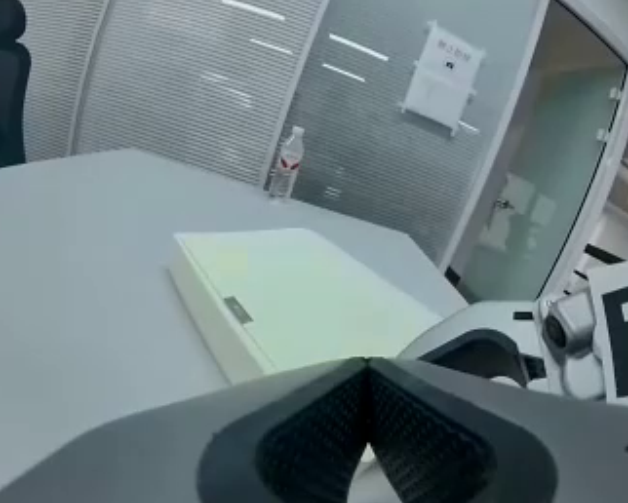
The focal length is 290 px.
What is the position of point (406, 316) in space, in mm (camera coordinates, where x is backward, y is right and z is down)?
(-339, 109, 81)

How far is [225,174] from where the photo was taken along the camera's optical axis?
1409 millimetres

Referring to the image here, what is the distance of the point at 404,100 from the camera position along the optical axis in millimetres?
1261

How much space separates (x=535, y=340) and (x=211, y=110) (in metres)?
1.49

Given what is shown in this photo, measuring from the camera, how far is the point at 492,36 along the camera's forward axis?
43.10 inches

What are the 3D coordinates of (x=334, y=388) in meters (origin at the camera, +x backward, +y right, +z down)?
(-0.090, 0.006, 0.044)

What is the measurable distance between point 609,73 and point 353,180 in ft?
6.72

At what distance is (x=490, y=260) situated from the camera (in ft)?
7.23

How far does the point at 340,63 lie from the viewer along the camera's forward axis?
3.957 ft

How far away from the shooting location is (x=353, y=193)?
1.46 meters

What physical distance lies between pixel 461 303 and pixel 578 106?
2.13 metres

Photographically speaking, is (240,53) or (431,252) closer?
(240,53)

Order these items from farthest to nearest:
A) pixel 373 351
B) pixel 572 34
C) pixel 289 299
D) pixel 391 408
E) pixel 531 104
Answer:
pixel 531 104 → pixel 572 34 → pixel 289 299 → pixel 373 351 → pixel 391 408

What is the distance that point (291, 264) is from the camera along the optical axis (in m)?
0.38

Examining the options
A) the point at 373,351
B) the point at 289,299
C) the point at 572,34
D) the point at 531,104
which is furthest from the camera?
the point at 531,104

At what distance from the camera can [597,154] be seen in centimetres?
133.4

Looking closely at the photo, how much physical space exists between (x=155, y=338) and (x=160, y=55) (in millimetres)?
1477

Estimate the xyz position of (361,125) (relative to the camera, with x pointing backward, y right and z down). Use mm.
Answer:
(-1322, 220, -609)

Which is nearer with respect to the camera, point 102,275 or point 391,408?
point 391,408

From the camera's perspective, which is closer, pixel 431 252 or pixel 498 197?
pixel 431 252

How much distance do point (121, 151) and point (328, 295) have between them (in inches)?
34.35

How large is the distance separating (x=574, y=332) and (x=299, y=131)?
800 millimetres

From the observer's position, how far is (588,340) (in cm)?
10.1
